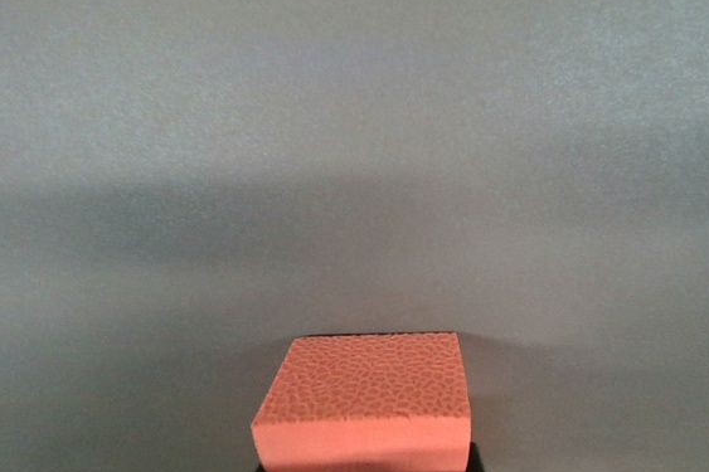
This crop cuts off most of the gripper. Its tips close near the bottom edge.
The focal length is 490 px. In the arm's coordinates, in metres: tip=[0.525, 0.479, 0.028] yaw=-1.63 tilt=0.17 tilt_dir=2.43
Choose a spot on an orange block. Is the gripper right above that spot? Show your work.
Orange block: at (365, 418)
Spot straight below the gripper: (374, 464)
Gap right in the image ~ 0.003 m
Gap up in the image ~ 0.033 m
Image right, in the arm's axes = (cos(yaw), sin(yaw)) = (cos(-1.63), sin(-1.63)) = (-0.059, -0.998)
Image up, in the arm's axes = (-sin(yaw), cos(yaw)) = (0.998, -0.059)
Move = gap right * image right + gap up * image up = 0.003 * (-0.059, -0.998) + 0.033 * (0.998, -0.059) = (0.033, -0.005) m
New position = tip + move = (0.525, 0.479) + (0.033, -0.005) = (0.558, 0.474) m
Length of the move = sqrt(0.033**2 + (-0.005)**2) = 0.033 m
Lined up (within 0.02 m)? 0.033 >= 0.02, so no
